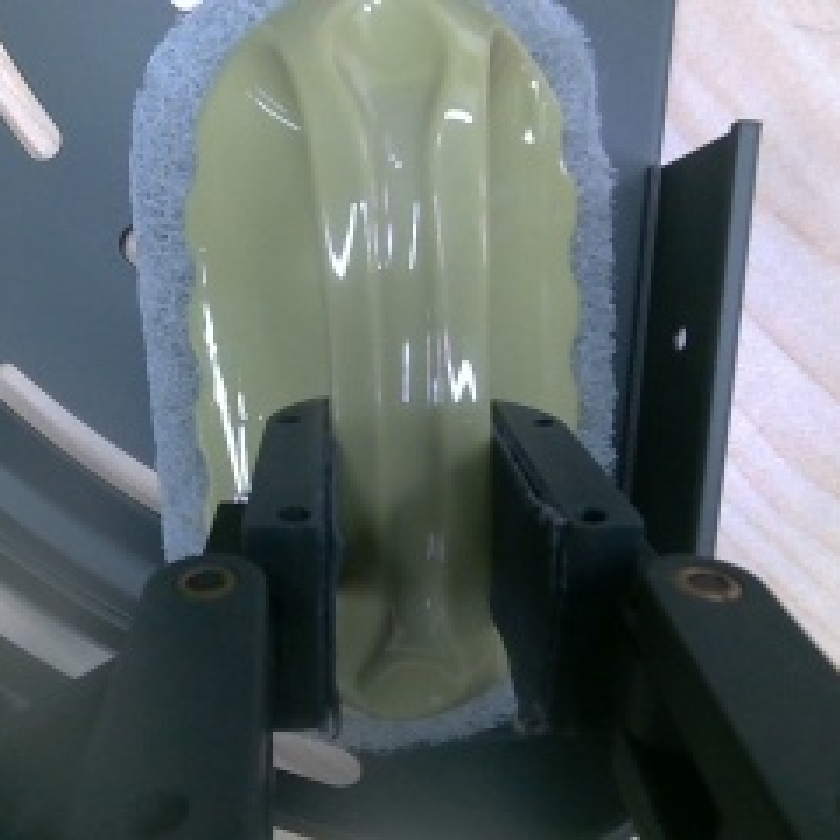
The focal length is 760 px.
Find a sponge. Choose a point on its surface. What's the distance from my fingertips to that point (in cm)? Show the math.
Where the fingertips would meet: pixel (402, 463), depth ≈ 11.2 cm
Sponge: pixel (176, 201), depth ≈ 13.4 cm
Ahead = object depth − fingertip depth = 13.4 − 11.2 = 2.2 cm
Right of the fingertips ≈ -3.8 cm
Down from the fingertips ≈ -4.5 cm
Total distance = √(ahead² + right² + down²) = √(2.2² + (-3.8)² + (-4.5)²) = 6.3 cm
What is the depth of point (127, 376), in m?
0.16
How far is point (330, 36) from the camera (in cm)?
9.4
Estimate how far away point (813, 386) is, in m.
0.15
